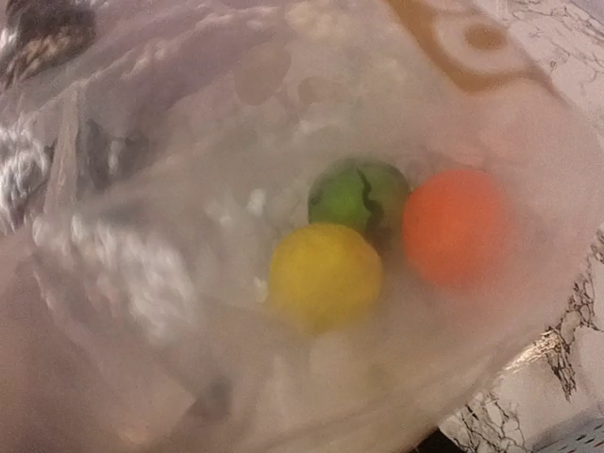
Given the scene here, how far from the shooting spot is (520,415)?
16.6 centimetres

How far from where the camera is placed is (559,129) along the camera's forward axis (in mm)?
234

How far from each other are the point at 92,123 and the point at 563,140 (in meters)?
0.535

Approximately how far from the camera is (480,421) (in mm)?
178

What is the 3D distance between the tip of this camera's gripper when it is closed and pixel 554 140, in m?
0.313

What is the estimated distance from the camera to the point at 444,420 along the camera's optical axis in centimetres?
19.0

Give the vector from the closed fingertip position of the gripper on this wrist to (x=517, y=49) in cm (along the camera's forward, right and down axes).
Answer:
(19.5, 26.8, -26.2)

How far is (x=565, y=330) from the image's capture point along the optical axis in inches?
6.90

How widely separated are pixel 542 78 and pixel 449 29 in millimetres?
143

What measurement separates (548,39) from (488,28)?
0.083m

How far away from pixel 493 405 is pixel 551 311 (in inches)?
3.25

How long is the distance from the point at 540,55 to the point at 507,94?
9.2 cm

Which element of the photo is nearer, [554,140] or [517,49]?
[554,140]

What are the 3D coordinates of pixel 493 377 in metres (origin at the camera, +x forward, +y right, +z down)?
(0.188, 0.145, 0.112)

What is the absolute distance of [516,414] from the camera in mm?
168

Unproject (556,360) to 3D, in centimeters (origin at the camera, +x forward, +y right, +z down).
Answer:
(17.0, 19.2, 10.1)

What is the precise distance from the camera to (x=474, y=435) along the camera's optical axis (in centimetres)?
17.5

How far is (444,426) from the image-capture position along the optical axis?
18.8cm

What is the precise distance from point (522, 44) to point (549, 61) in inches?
1.70

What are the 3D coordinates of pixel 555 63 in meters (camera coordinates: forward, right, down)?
(0.260, 0.302, -0.186)

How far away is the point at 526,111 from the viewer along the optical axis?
25.8cm
